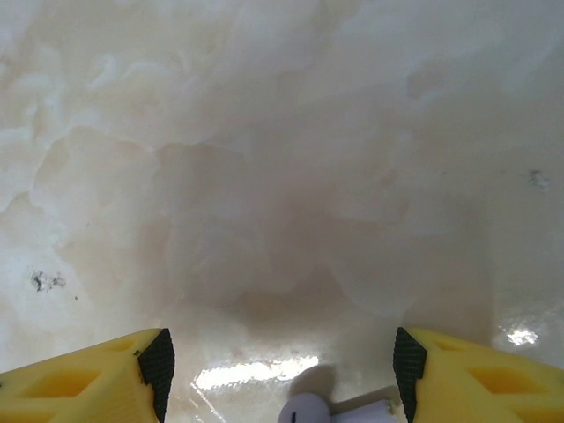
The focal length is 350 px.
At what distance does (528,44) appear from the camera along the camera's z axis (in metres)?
0.077

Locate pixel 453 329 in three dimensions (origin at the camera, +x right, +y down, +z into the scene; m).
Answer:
(0.044, 0.029, 0.089)

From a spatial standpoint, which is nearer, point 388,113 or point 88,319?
point 388,113

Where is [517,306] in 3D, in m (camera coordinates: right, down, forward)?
(0.058, 0.022, 0.084)

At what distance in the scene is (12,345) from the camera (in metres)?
0.127

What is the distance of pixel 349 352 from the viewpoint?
0.096 meters

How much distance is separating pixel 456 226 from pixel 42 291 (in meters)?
0.134

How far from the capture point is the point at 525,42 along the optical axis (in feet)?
0.252

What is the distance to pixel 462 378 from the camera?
6.4cm

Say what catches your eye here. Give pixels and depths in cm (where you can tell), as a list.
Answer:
- pale earbud (308,411)
- table (265,133): 9.4 cm

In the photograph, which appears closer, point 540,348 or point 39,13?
point 540,348

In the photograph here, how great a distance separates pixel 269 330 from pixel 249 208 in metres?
0.036

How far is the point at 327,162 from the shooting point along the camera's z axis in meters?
0.091

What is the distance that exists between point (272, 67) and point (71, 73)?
0.064m

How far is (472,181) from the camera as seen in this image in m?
0.083

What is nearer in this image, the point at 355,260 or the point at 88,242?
the point at 355,260

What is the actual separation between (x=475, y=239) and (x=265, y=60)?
0.070 m

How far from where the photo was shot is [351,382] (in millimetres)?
97
